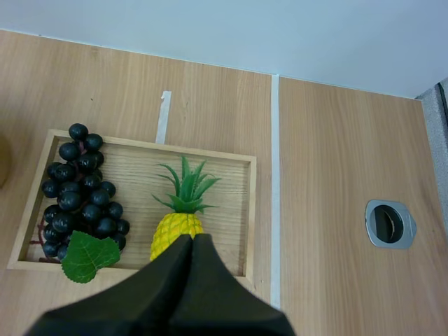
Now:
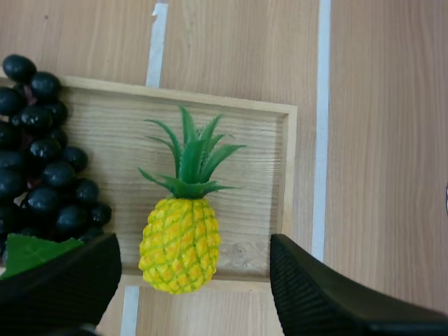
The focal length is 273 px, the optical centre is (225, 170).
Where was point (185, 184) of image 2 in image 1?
[183, 202]
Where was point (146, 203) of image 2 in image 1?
[153, 221]
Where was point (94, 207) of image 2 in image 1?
[119, 221]
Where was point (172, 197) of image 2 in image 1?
[174, 211]
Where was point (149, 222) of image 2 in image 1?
[158, 228]
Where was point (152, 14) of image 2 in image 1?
[161, 97]
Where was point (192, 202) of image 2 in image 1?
[187, 214]
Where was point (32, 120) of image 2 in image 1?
[85, 163]
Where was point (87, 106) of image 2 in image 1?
[116, 156]
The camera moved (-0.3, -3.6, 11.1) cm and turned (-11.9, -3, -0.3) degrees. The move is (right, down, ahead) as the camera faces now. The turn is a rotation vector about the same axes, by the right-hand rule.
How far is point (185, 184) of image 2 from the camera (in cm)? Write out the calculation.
Same point in image 1: (183, 202)
Lens distortion: small
With the camera's turn undone = (183, 202) rotated by (11.9, 3, 0.3) degrees = (198, 145)
Parallax in y = 145 - 184 = -39 px
Pixels from centre = 145 - 170 = -25 px
Depth = (focal length · move down - pixels from centre · move ahead) / parallax = (273 · (-3.6) - (-25) · 11.1) / (-39) = (-982.8 - (-277.5)) / (-39) = -705.3 / (-39) = 18.1 cm
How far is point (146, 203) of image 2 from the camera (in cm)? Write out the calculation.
Same point in image 1: (153, 221)
Lens distortion: small
With the camera's turn undone = (153, 221) rotated by (11.9, 3, 0.3) degrees = (169, 163)
Parallax in y = 163 - 203 = -40 px
Pixels from centre = 163 - 170 = -7 px
Depth = (focal length · move down - pixels from centre · move ahead) / parallax = (273 · (-3.6) - (-7) · 11.1) / (-40) = (-982.8 - (-77.7)) / (-40) = -905.1 / (-40) = 22.6 cm
